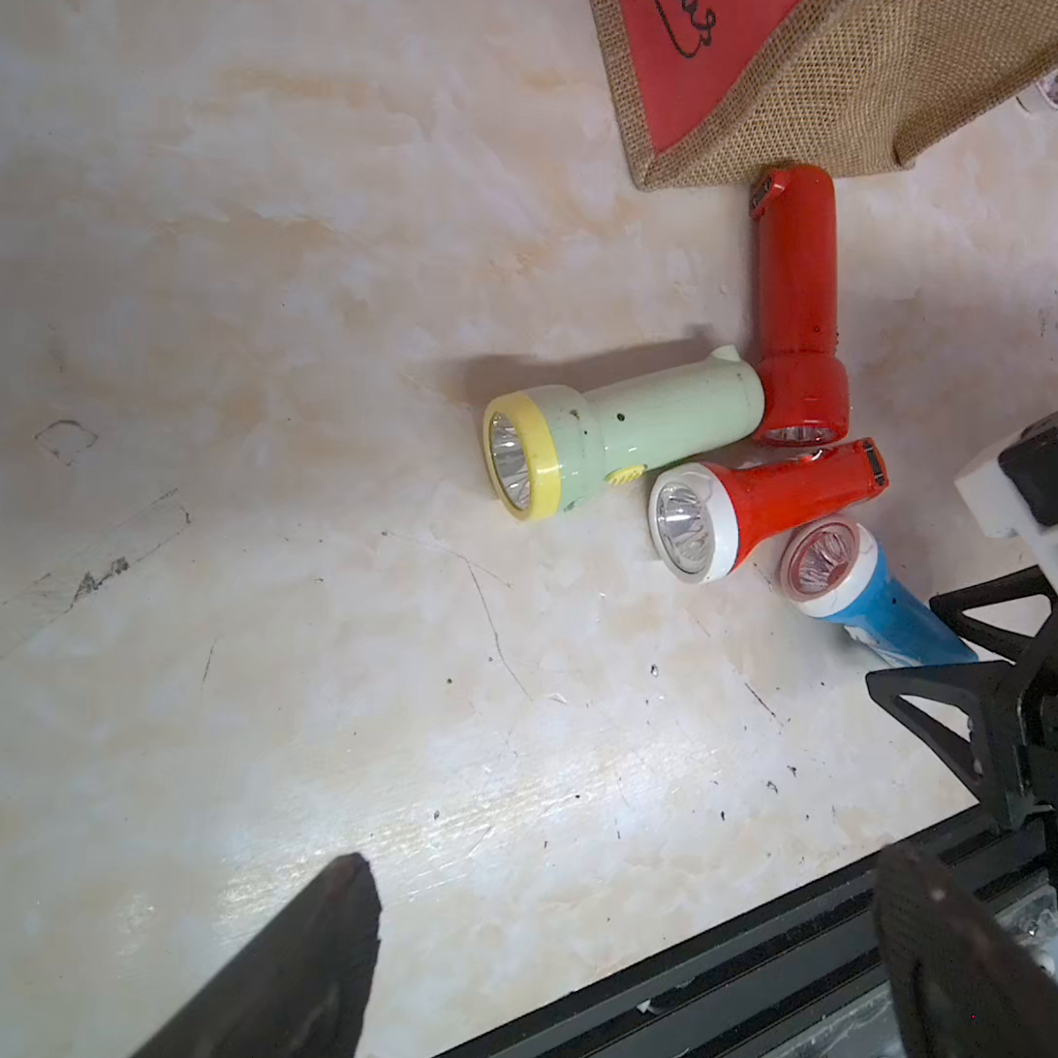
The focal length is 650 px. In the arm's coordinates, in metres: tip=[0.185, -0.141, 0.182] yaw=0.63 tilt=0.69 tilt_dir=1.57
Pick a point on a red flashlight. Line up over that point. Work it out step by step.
Red flashlight: at (791, 203)
Spot straight below the gripper: (423, 703)
Offset right in the image: about 0.157 m
Offset up in the image: about 0.207 m
Image right, in the arm's axes = (cos(yaw), sin(yaw)) = (cos(0.63), sin(0.63)) = (0.808, 0.589)
Image up, in the arm's axes = (-sin(yaw), cos(yaw)) = (-0.589, 0.808)
Move = offset right * image right + offset up * image up = 0.157 * (0.808, 0.589) + 0.207 * (-0.589, 0.808) = (0.005, 0.260) m
Target = tip + move = (0.185, -0.141) + (0.005, 0.260) = (0.190, 0.119) m
Distance to move = sqrt(0.005^2 + 0.260^2) = 0.260 m
Lined up already (within 0.02 m)? 0.260 >= 0.02, so no
